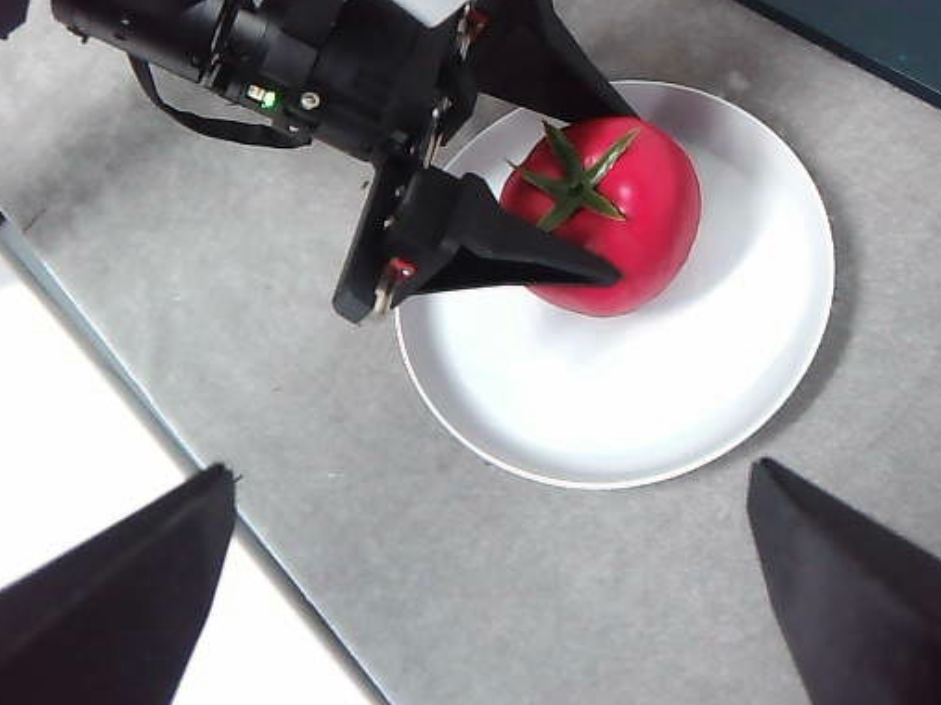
If this photo were flipped left-to-right, on which side would the tomato @ [635, 206] appear, left or right?
Answer: left
Would taping a card over the right half of the image leave the plate @ [700, 384] mostly uncovered?
Answer: no
